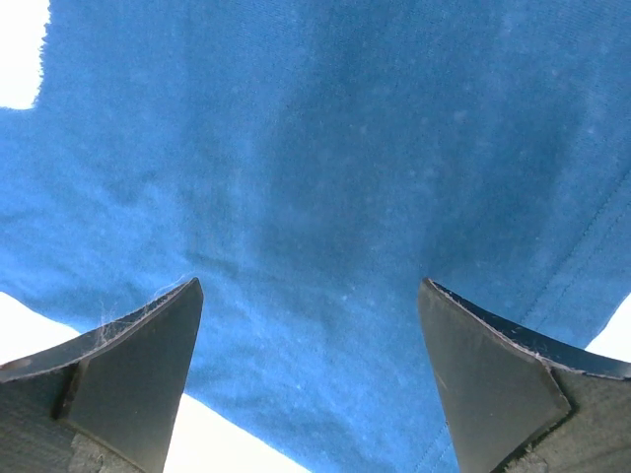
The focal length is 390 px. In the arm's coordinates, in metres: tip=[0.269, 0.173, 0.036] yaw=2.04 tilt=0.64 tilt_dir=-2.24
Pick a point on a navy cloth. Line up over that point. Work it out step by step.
Navy cloth: at (310, 157)
Spot straight below the gripper: (325, 269)
Error right in the image ≈ -0.006 m
Error up in the image ≈ 0.049 m
Image right, in the arm's axes = (cos(yaw), sin(yaw)) = (cos(2.04), sin(2.04)) = (-0.452, 0.892)
Image up, in the arm's axes = (-sin(yaw), cos(yaw)) = (-0.892, -0.452)
Move = error right × image right + error up × image up = -0.006 × (-0.452, 0.892) + 0.049 × (-0.892, -0.452) = (-0.041, -0.028) m
New position = tip + move = (0.269, 0.173) + (-0.041, -0.028) = (0.228, 0.145) m
Distance to move = √((-0.041)² + (-0.028)²) = 0.050 m
Lined up already (within 0.02 m)? 0.050 ≥ 0.02, so no
